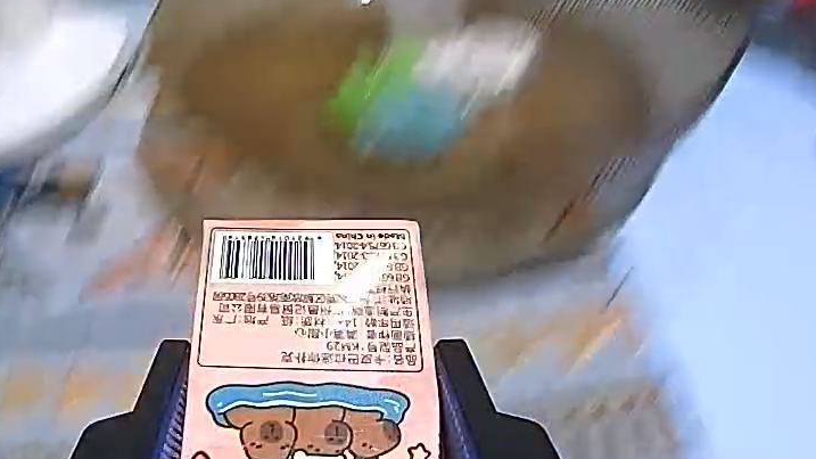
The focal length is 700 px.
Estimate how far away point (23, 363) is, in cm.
26.8
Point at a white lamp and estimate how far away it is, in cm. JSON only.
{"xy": [41, 64], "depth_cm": 41.7}
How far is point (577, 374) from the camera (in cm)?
22.3
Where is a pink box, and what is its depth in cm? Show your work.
Position in the image: (312, 428)
Edge pixels: (189, 379), (435, 379)
Size in the image = 435 - 189 = 246 px
Physical size: about 3.7 cm
Depth = focal length * physical size / size in the image = 700 * 3.7 / 246 = 10.5 cm
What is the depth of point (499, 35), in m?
0.355
